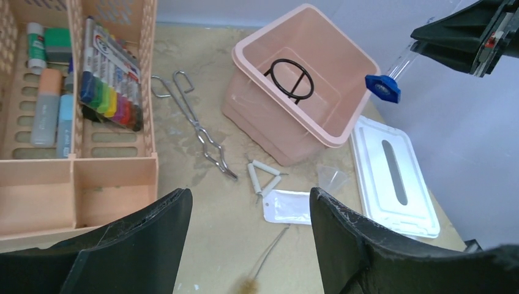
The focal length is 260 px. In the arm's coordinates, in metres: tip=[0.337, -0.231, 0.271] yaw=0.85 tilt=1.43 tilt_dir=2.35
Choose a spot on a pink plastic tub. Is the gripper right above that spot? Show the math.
Pink plastic tub: pixel (294, 130)
Spot straight below the gripper: (174, 265)
Error right in the image ≈ 0.127 m
Error up in the image ≈ 0.185 m
Image right, in the arm's axes = (cos(yaw), sin(yaw)) = (cos(0.85), sin(0.85)) = (0.660, 0.751)
Image up, in the arm's axes = (-sin(yaw), cos(yaw)) = (-0.751, 0.660)
Move = error right × image right + error up × image up = 0.127 × (0.660, 0.751) + 0.185 × (-0.751, 0.660) = (-0.055, 0.217) m
Goal = tip + move = (0.337, -0.231) + (-0.055, 0.217) = (0.282, -0.014) m
Distance to move = √((-0.055)² + 0.217²) = 0.224 m
Lined up (within 0.02 m)? 0.224 ≥ 0.02, so no
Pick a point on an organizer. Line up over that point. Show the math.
Organizer: pixel (46, 215)
Spot straight below the gripper: (174, 265)
Error right in the image ≈ -0.149 m
Error up in the image ≈ 0.036 m
Image right, in the arm's axes = (cos(yaw), sin(yaw)) = (cos(0.85), sin(0.85)) = (0.660, 0.751)
Image up, in the arm's axes = (-sin(yaw), cos(yaw)) = (-0.751, 0.660)
Move = error right × image right + error up × image up = -0.149 × (0.660, 0.751) + 0.036 × (-0.751, 0.660) = (-0.125, -0.088) m
Goal = tip + move = (0.337, -0.231) + (-0.125, -0.088) = (0.212, -0.319) m
Distance to move = √((-0.125)² + (-0.088)²) = 0.153 m
Lined up before the move (within 0.02 m)? 0.153 ≥ 0.02, so no
